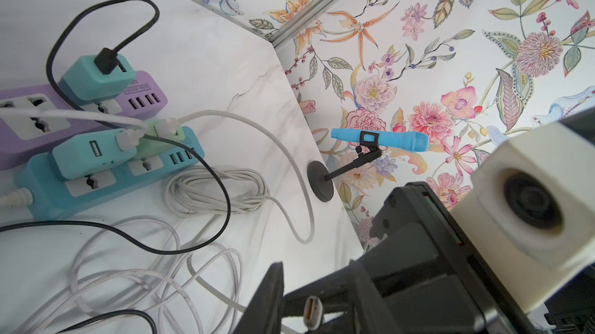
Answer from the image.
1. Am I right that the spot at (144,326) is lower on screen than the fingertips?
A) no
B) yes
B)
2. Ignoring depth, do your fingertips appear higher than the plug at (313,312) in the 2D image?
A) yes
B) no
A)
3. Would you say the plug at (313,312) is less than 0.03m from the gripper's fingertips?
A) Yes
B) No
A)
